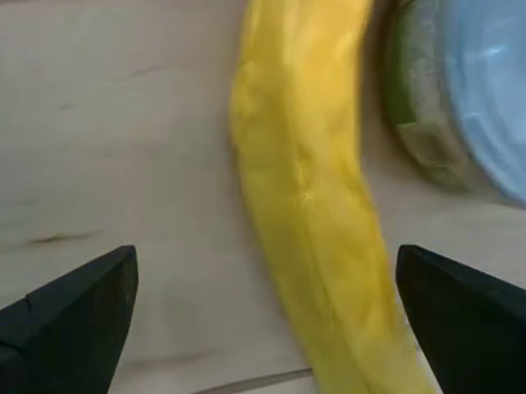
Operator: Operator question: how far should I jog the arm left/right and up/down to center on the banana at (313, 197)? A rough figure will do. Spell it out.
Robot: Right by one centimetre, then up by two centimetres
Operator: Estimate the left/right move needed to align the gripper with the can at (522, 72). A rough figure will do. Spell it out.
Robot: Right by six centimetres
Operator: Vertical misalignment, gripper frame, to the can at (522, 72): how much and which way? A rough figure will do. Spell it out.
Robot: Up by five centimetres
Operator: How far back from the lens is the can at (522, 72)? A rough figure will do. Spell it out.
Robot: Ten centimetres
